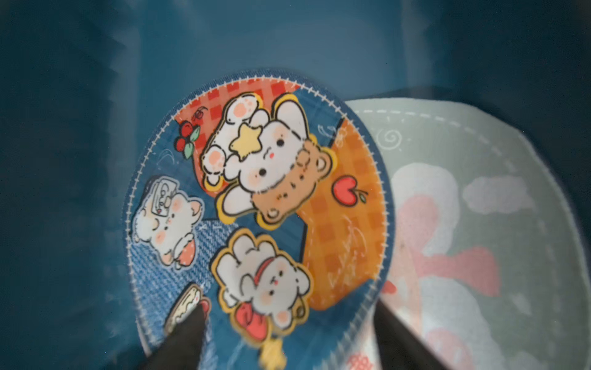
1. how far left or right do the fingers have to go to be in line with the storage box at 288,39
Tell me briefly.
Close to 0.002 m left.
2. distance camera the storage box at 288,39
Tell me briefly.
Somewhere near 0.145 m.
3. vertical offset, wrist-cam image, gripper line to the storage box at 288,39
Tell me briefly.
0.111 m up in the wrist view.
